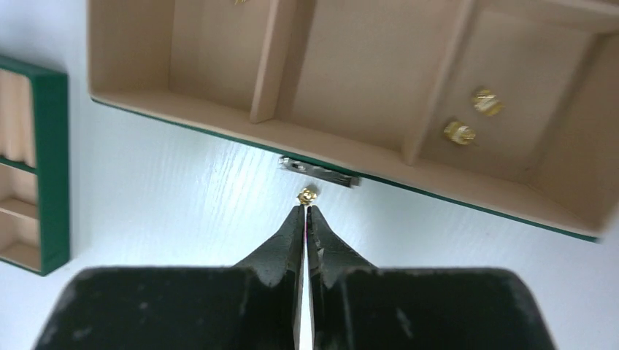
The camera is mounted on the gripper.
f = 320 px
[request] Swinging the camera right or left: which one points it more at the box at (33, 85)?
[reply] Left.
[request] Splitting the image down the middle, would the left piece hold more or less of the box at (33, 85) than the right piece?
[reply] More.
